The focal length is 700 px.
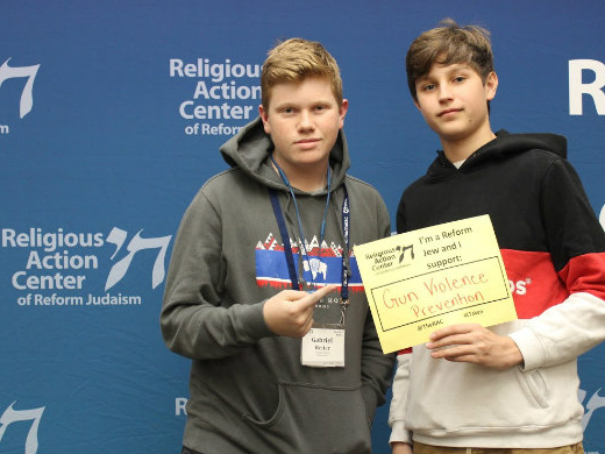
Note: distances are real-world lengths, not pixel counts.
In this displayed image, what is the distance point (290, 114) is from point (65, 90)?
3.84ft

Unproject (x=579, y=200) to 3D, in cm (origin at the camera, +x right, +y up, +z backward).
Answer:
(66, 6, -163)

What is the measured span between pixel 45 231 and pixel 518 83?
5.96 ft

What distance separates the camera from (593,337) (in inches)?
63.2

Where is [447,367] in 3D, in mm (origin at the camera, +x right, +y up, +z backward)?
(364, -352, -1734)

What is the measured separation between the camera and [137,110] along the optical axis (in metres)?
2.57

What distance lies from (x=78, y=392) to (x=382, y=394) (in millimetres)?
1229

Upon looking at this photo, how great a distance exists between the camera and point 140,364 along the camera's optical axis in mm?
2574

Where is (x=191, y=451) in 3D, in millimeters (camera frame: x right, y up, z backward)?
(-272, -549, -1728)

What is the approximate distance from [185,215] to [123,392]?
3.52ft

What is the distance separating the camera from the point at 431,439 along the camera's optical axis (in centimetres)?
176

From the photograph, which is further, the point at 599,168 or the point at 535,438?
the point at 599,168

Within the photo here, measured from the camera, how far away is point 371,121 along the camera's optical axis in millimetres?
2578

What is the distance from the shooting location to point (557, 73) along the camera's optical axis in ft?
8.43

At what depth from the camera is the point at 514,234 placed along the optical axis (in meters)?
1.69

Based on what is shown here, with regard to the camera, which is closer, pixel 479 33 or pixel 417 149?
pixel 479 33

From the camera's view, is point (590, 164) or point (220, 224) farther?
point (590, 164)

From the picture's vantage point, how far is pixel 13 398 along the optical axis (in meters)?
2.57

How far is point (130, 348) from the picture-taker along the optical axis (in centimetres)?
257

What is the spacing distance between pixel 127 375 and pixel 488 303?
58.4 inches

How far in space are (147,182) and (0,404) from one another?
95cm
